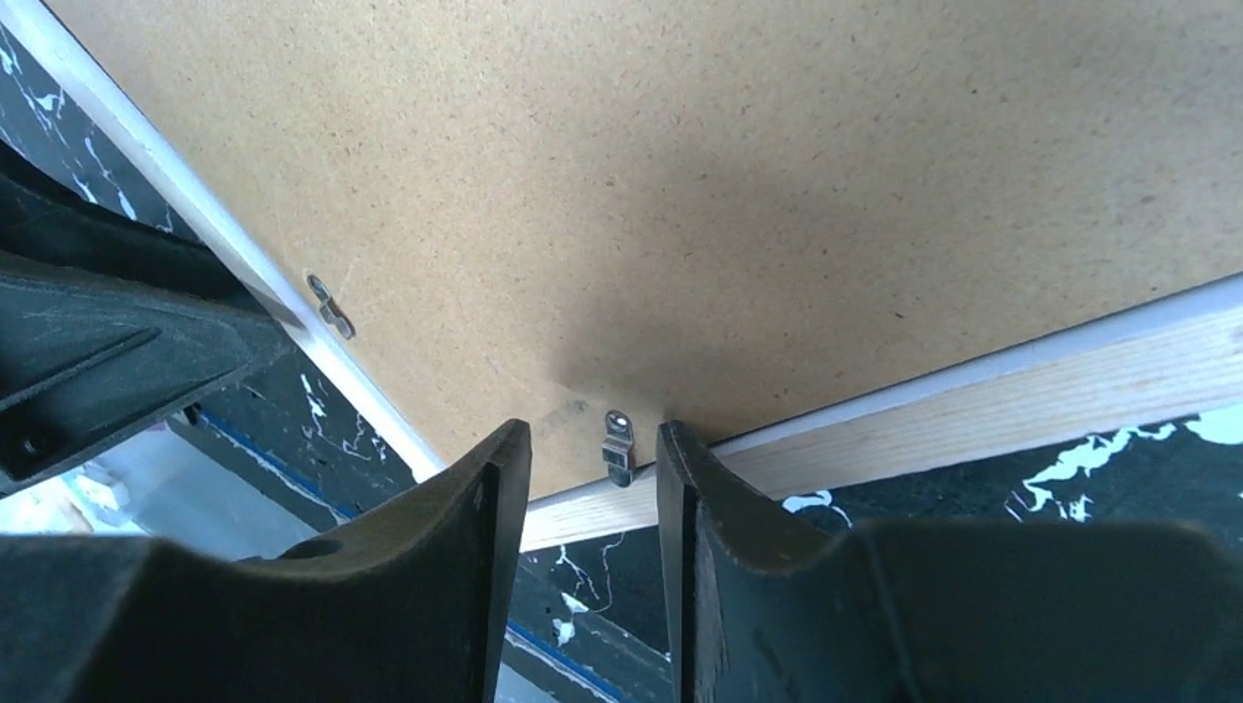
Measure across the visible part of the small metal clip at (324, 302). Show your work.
True size: about 2.3 cm
Opposite edges: (307, 277), (349, 339)
Apparent size = sqrt((349 - 307)^2 + (339 - 277)^2) = 75 px
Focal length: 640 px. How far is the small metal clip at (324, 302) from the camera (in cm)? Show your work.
Depth = focal length * true size / apparent size = 640 * 2.3 / 75 = 19.6 cm
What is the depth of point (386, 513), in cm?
8.9
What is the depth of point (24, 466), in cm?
17.9
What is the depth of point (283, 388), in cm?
30.2
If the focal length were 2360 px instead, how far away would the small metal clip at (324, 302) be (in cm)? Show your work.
Depth = focal length * true size / apparent size = 2360 * 2.3 / 75 = 72.4 cm
